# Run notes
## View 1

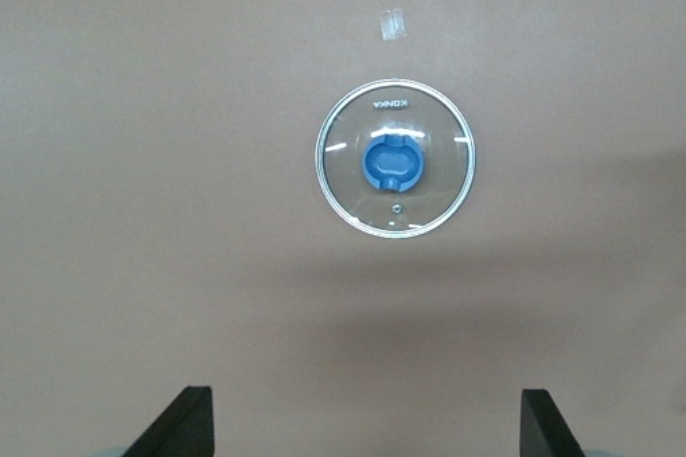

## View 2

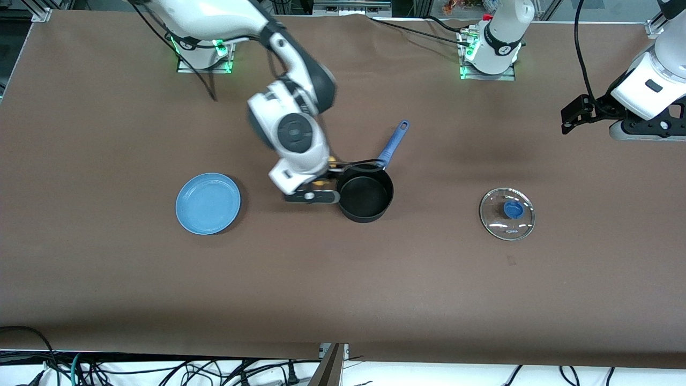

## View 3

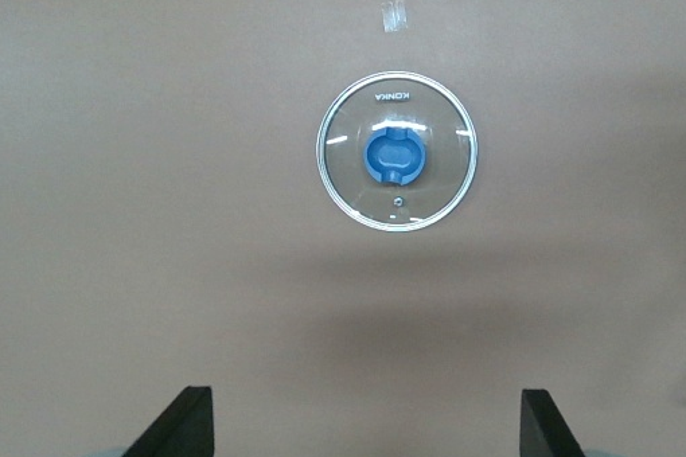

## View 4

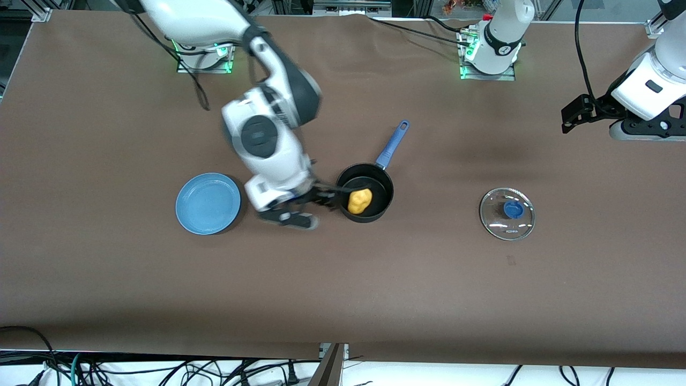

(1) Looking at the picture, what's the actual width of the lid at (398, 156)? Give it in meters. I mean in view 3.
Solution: I'd estimate 0.170 m.
